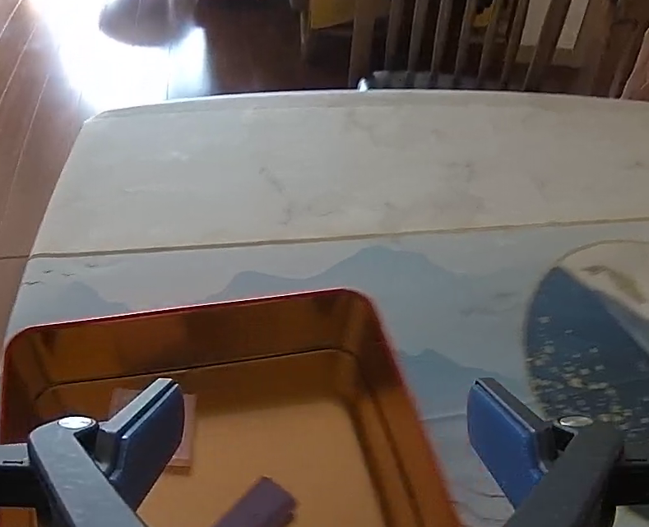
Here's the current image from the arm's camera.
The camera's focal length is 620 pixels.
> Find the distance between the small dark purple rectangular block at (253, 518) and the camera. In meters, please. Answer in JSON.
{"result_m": 0.264}
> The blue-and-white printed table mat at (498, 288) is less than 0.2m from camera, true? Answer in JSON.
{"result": false}
